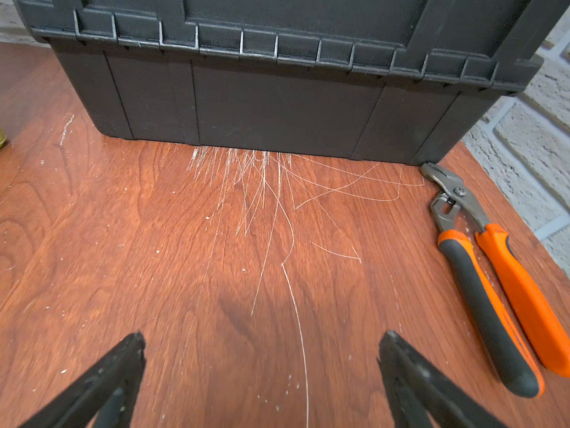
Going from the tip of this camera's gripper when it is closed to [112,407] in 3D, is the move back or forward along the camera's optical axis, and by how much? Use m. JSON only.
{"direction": "back", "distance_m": 0.018}

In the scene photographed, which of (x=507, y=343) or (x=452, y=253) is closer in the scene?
(x=507, y=343)

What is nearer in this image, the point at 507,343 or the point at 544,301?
the point at 507,343

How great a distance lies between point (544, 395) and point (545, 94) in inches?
12.86

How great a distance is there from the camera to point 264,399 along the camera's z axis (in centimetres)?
13.6

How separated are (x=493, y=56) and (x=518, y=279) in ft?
0.525

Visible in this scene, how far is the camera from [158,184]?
0.210 m

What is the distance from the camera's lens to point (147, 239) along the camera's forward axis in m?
0.178

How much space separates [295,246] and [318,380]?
0.085 meters

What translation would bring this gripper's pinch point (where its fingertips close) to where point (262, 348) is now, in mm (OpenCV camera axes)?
(-7, 29, 55)

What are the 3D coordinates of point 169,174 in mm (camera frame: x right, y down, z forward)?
(-111, -35, 218)

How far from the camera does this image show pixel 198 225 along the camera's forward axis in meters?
0.193

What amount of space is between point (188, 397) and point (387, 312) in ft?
0.454

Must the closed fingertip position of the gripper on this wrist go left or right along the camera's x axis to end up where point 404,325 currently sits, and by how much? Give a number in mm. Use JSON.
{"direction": "right", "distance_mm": 90}

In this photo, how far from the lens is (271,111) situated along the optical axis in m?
0.221

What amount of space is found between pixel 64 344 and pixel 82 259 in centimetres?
5.3

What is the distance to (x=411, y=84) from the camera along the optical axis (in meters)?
0.204

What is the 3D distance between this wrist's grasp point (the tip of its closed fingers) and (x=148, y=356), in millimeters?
88

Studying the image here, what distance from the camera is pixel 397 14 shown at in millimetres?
174

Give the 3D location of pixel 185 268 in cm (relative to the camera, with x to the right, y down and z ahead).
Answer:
(-7.4, 3.7, 17.1)

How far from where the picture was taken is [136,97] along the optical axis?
0.200m

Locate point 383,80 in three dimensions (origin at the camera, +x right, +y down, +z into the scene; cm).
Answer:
(7.8, -10.0, 20.0)

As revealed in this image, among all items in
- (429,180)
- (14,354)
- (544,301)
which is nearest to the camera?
(14,354)

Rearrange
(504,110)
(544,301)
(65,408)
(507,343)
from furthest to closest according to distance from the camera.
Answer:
1. (504,110)
2. (544,301)
3. (507,343)
4. (65,408)

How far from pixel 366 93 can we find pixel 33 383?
11.32 inches

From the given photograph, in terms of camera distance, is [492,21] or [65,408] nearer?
[65,408]

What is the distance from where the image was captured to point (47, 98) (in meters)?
0.254
